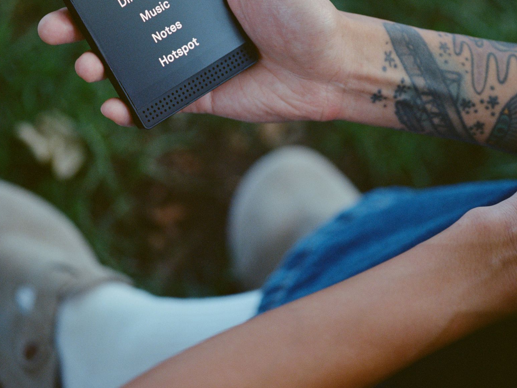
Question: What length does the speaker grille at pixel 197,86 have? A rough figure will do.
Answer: 7 centimetres

